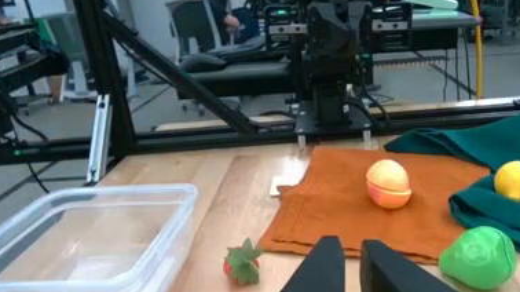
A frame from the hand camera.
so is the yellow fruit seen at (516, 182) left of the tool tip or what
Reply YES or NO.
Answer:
NO
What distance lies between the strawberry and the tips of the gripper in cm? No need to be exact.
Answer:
30 centimeters
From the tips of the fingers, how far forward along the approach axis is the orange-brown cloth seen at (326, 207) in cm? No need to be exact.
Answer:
37 centimeters
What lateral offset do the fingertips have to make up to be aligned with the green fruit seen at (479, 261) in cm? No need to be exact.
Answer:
13 centimeters to the right
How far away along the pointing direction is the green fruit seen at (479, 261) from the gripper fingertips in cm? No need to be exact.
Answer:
21 centimeters
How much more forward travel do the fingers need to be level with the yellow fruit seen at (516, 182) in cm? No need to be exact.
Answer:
35 centimeters
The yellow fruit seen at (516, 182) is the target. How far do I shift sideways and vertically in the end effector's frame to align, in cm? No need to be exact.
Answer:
22 centimeters to the right and 11 centimeters down
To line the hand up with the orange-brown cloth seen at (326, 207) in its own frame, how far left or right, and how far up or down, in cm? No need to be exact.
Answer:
2 centimeters to the right and 15 centimeters down
